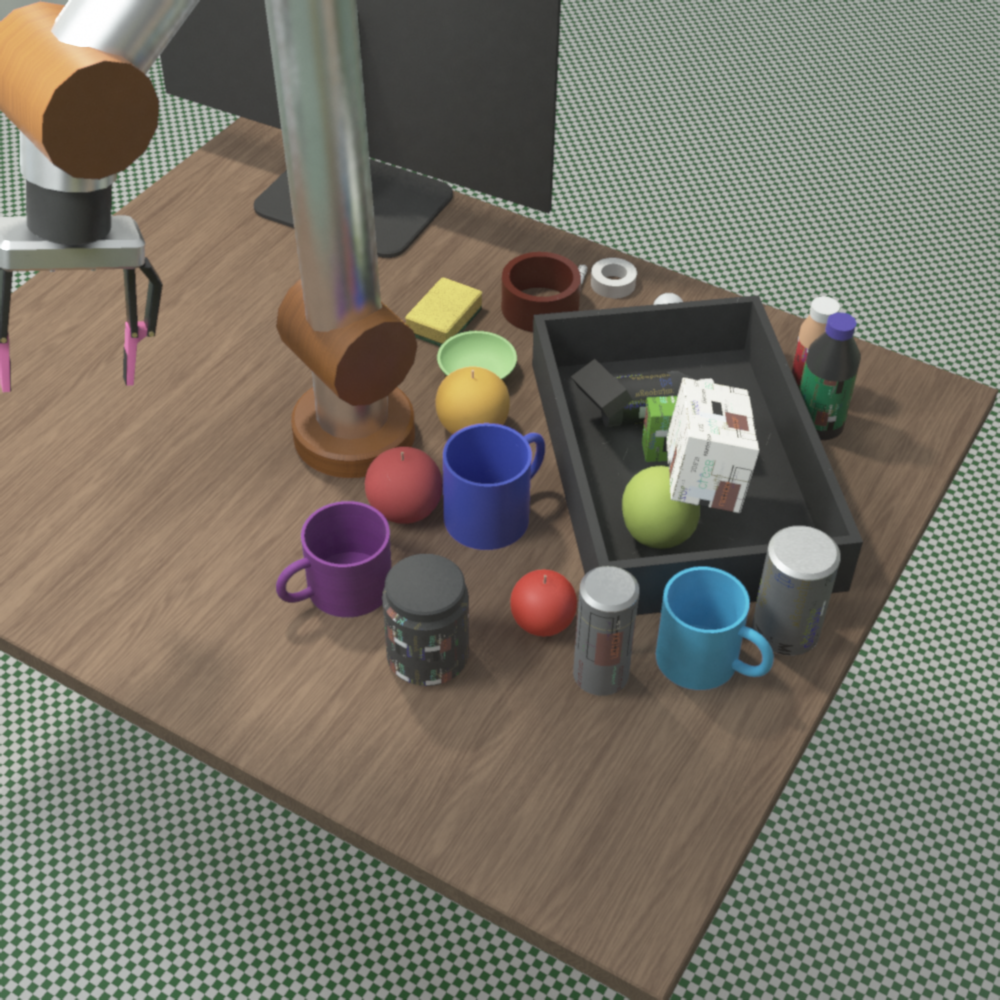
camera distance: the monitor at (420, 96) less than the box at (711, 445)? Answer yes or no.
no

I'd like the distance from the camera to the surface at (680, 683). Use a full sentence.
From the lens, the surface at (680, 683) is about 1.5 meters away.

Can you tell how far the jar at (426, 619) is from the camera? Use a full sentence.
The distance from the camera to the jar at (426, 619) comes out to 1.4 meters.

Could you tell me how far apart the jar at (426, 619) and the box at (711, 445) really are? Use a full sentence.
The box at (711, 445) lies at a distance from the jar at (426, 619) of about 0.3 meters.

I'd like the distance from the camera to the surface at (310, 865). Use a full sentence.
The camera depth at the surface at (310, 865) is 2.2 meters.

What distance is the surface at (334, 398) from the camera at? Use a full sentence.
The camera is separated from the surface at (334, 398) by 1.6 meters.

